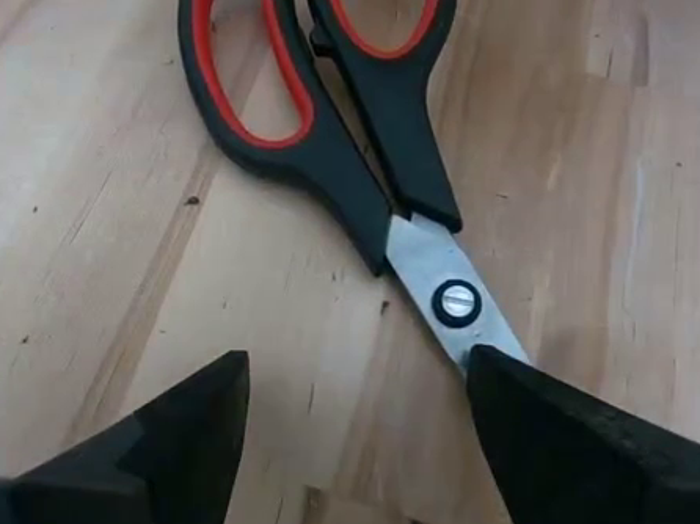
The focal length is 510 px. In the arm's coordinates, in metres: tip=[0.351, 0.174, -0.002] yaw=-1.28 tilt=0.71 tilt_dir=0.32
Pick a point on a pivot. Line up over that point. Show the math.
Pivot: at (457, 303)
Spot straight below the gripper: (358, 370)
Error right in the picture ~ 0.022 m
Error up in the picture ~ 0.013 m
Picture right, in the arm's axes = (cos(yaw), sin(yaw)) = (cos(-1.28), sin(-1.28)) = (0.287, -0.958)
Picture up, in the arm's axes = (-sin(yaw), cos(yaw)) = (0.958, 0.287)
Move = error right * picture right + error up * picture up = 0.022 * (0.287, -0.958) + 0.013 * (0.958, 0.287) = (0.019, -0.017) m
Goal = tip + move = (0.351, 0.174) + (0.019, -0.017) = (0.370, 0.157) m
Distance to move = sqrt(0.019**2 + (-0.017)**2) = 0.025 m
Lined up before moving (within 0.02 m)? 0.025 >= 0.02, so no
